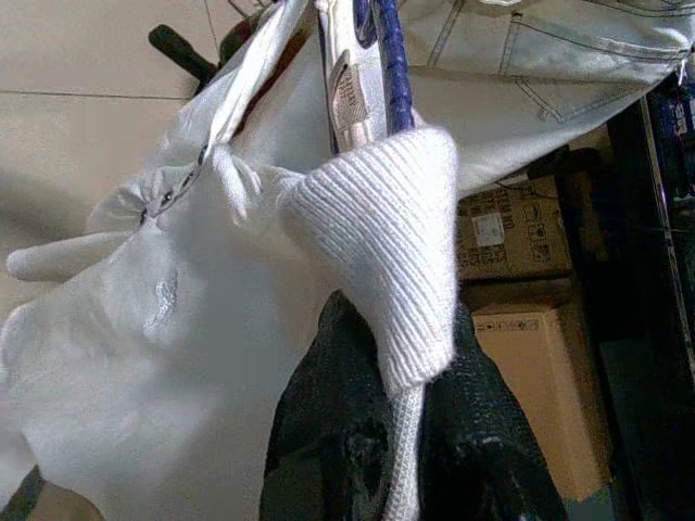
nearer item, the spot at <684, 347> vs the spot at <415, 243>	The spot at <415, 243>.
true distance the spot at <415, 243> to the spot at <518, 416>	2.9 centimetres.
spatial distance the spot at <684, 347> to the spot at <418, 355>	99.2 centimetres.
